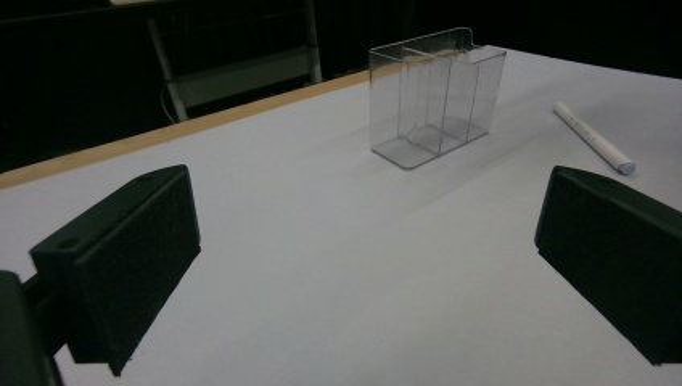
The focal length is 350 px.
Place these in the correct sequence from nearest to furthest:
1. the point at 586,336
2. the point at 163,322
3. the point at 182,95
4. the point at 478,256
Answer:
the point at 586,336 < the point at 163,322 < the point at 478,256 < the point at 182,95

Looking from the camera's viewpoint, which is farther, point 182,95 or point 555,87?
point 182,95

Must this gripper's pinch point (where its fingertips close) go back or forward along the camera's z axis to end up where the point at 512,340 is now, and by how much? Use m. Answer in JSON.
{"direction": "forward", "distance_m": 0.083}

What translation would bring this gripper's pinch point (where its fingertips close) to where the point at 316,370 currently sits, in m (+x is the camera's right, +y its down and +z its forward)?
(-0.023, 0.094, 0.077)

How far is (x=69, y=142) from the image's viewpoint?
1795 millimetres

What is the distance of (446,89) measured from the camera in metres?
0.315

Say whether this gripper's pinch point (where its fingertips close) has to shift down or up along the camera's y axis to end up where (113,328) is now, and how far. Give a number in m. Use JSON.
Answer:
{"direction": "down", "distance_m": 0.022}

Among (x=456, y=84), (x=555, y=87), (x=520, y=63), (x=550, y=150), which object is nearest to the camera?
(x=456, y=84)

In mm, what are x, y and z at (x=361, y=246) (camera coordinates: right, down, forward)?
(15, 40, 263)

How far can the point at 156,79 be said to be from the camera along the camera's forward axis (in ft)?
5.737

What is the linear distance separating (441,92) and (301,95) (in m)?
0.310

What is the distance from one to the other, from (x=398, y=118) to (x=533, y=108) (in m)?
0.218

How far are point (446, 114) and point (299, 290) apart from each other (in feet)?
0.701

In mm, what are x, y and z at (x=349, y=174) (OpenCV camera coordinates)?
(9, -19, 347)

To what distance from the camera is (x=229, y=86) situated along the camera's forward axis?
1.796 m

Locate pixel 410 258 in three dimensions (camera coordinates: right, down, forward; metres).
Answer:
(0.050, 0.046, 0.250)

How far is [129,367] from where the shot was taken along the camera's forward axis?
0.652 feet

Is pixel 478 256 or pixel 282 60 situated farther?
pixel 282 60

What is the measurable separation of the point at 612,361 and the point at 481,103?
0.251 metres

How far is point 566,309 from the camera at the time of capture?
207mm

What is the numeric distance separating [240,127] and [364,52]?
2439mm

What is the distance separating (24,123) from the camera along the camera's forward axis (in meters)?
1.694

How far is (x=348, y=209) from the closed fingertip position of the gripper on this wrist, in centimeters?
19.0

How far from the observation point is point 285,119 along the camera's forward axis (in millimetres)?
469

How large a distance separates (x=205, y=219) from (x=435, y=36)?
29.3cm

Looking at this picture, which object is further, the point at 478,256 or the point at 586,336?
the point at 478,256

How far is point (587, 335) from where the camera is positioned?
192 millimetres
